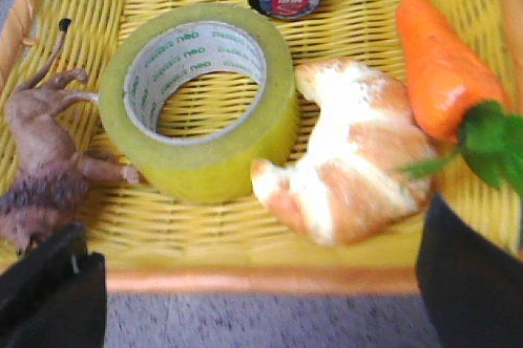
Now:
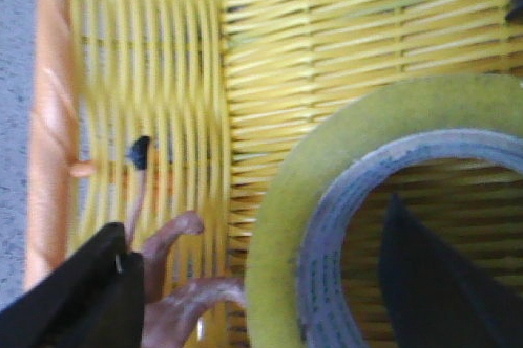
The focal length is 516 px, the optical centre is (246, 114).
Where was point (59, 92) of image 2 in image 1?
[27, 3]
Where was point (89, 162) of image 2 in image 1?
[33, 40]
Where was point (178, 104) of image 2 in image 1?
[89, 34]
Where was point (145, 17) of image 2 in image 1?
out of view
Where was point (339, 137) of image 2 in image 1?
[160, 23]
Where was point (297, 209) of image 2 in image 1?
[134, 49]
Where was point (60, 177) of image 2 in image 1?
[16, 39]
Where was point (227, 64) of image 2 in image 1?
[122, 28]
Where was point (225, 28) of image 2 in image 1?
[125, 12]
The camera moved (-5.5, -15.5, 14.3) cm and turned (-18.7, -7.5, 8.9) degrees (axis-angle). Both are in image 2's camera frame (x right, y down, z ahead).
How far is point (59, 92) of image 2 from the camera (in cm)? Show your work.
Same point in image 1: (27, 3)
Lens distortion: small
Without the rotation = (27, 3) rotated by (18.7, 7.5, -8.9) degrees = (53, -147)
Shift in y = -147 - 92 = -239 px
Pixels from centre = -147 - 114 = -261 px
Depth = (focal length · move down - pixels from centre · move ahead) / shift = (516 · (-15.5) - (-261) · 14.3) / (-239) = (-7998 - (-3732.3)) / (-239) = -4265.7 / (-239) = 17.8 cm
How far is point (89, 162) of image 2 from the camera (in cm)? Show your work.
Same point in image 1: (33, 40)
Lens distortion: small
Without the rotation = (33, 40) rotated by (18.7, 7.5, -8.9) degrees = (70, -106)
Shift in y = -106 - 162 = -268 px
Pixels from centre = -106 - 114 = -220 px
Depth = (focal length · move down - pixels from centre · move ahead) / shift = (516 · (-15.5) - (-220) · 14.3) / (-268) = (-7998 - (-3146)) / (-268) = -4852 / (-268) = 18.1 cm
